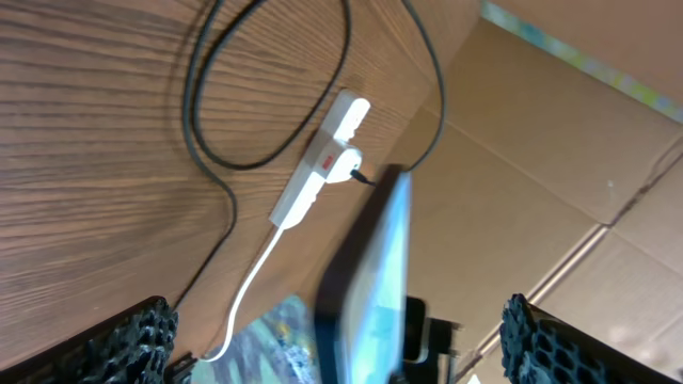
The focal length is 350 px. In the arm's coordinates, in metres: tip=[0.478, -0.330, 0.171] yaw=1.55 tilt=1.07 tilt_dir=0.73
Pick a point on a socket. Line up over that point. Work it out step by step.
Socket: pixel (319, 161)
Spot straight below the gripper: (2, 23)
Error right in the image ≈ 0.138 m
Error up in the image ≈ -0.270 m
Image right, in the arm's axes = (cos(yaw), sin(yaw)) = (cos(1.55), sin(1.55)) = (0.021, 1.000)
Image up, in the arm's axes = (-sin(yaw), cos(yaw)) = (-1.000, 0.021)
Move = error right × image right + error up × image up = 0.138 × (0.021, 1.000) + (-0.270) × (-1.000, 0.021) = (0.273, 0.132) m
Target = tip + move = (0.478, -0.330) + (0.273, 0.132) = (0.751, -0.198) m
Length of the move = √(0.273² + 0.132²) = 0.303 m
Lined up before moving (within 0.02 m)? 0.303 ≥ 0.02, so no
